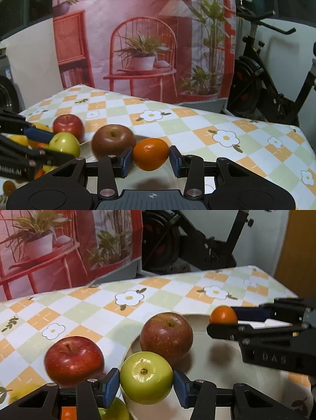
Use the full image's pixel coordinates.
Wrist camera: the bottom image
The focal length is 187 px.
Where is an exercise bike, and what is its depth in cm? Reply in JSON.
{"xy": [198, 235], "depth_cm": 90.2}
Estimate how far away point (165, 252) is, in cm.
124.7
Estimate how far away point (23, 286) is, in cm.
67.0
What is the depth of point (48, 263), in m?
0.724
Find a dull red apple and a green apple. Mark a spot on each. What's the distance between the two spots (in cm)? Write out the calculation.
Dull red apple: pixel (166, 336), depth ≈ 19.9 cm
Green apple: pixel (146, 377), depth ≈ 13.8 cm
Offset in the image plane ≈ 3.6 cm
Depth offset = 19.9 - 13.8 = 6.1 cm
Distance = √(offset in the image plane² + depth offset²) = √(3.6² + 6.1²) = 7.1 cm
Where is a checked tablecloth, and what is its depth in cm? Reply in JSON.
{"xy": [99, 309], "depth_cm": 33.2}
